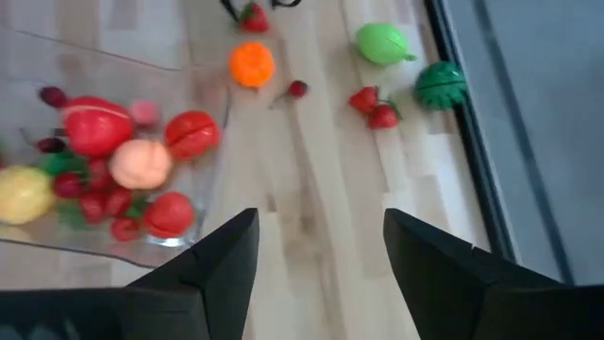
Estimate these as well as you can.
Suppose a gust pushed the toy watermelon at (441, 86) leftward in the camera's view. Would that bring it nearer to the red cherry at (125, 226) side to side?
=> yes
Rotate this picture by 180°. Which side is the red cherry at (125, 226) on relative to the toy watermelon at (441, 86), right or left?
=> right
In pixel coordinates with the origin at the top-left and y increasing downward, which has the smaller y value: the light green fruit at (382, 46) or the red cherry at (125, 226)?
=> the light green fruit
